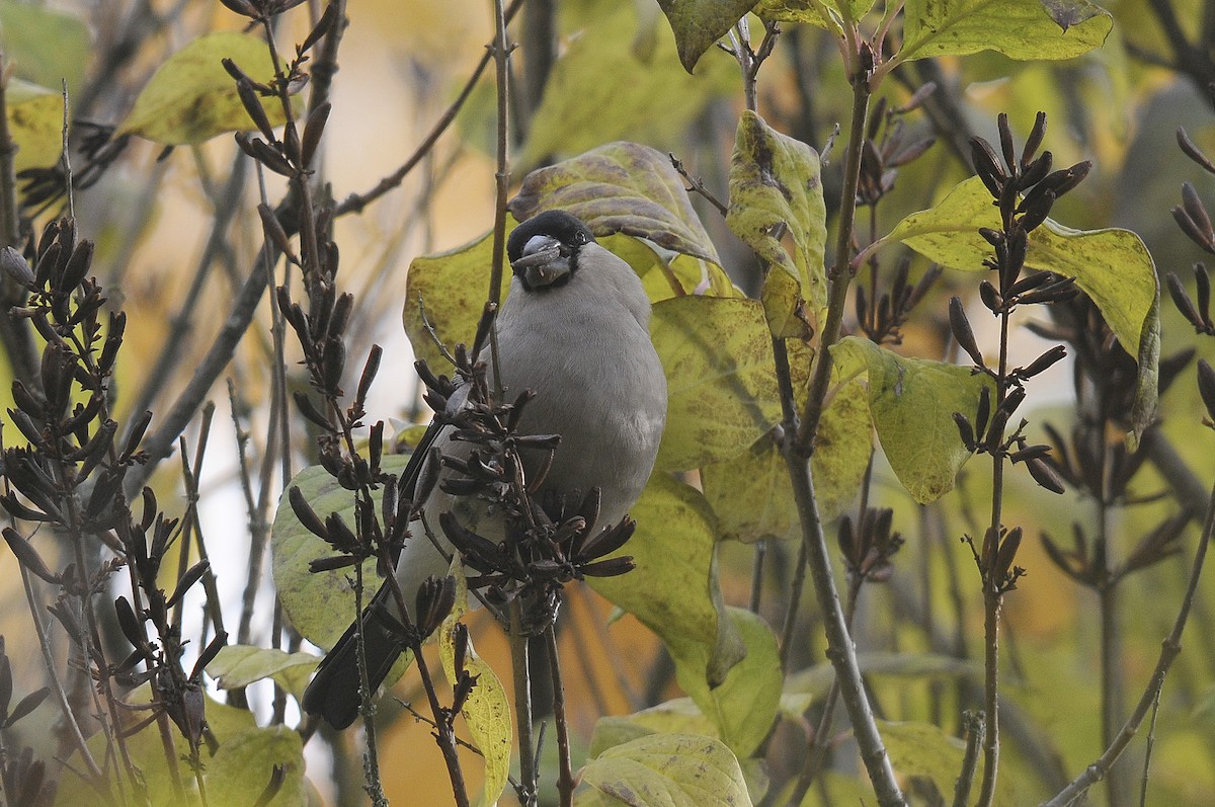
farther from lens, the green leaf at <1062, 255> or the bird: the bird
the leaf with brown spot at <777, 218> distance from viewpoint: 47.2 cm
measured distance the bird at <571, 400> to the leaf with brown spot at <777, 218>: 10.8 cm
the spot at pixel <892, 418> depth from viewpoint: 46.3 cm
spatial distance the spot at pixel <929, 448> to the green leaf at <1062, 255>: 6.0 cm
